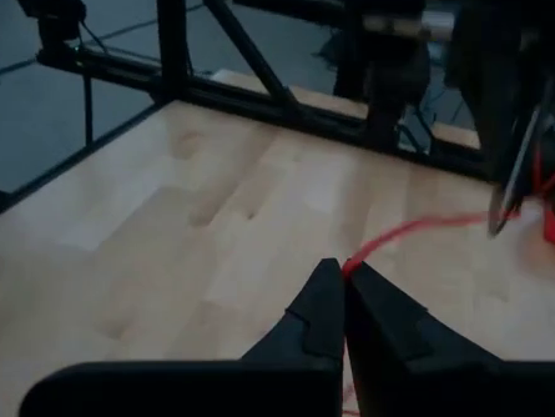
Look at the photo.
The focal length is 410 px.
The camera is separated from the spot at (422, 241) by 48 centimeters.
The spot at (503, 20) appears at a camera distance of 18 centimeters.
Of the spot at (230, 162) and the spot at (213, 316), the one with the larger depth is the spot at (230, 162).
Of the spot at (460, 225) and the spot at (92, 231), the one nearer the lens is the spot at (92, 231).
From where the picture was taken, the spot at (322, 95) is about 78 centimeters away.
